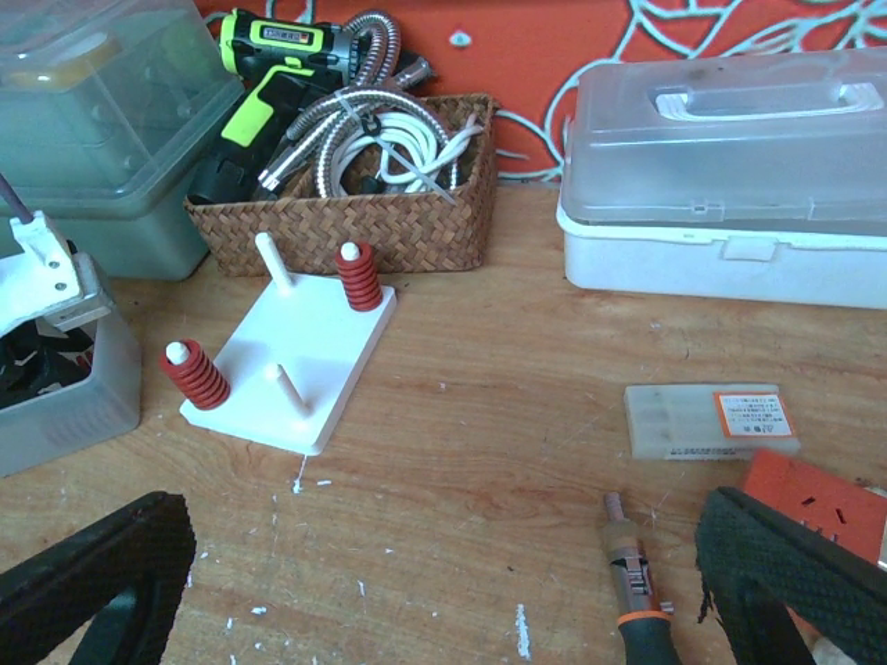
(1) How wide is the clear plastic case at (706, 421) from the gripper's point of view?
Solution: 2.0 inches
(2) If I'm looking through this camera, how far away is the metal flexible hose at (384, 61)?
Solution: 18.5 inches
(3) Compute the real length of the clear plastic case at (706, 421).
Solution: 3.9 inches
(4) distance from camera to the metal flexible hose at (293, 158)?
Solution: 18.2 inches
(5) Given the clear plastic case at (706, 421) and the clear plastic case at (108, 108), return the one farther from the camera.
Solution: the clear plastic case at (108, 108)
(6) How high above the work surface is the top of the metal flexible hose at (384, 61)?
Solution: 6.4 inches
